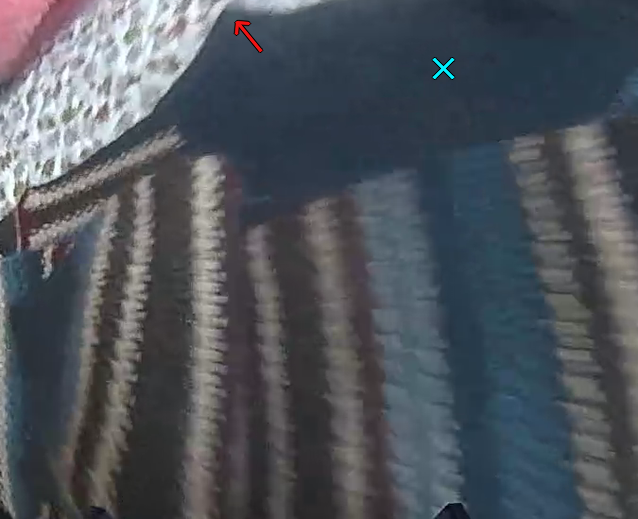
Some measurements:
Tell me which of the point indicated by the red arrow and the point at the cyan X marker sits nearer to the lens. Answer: the point at the cyan X marker
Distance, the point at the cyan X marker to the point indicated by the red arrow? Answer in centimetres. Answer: about 9.4 centimetres
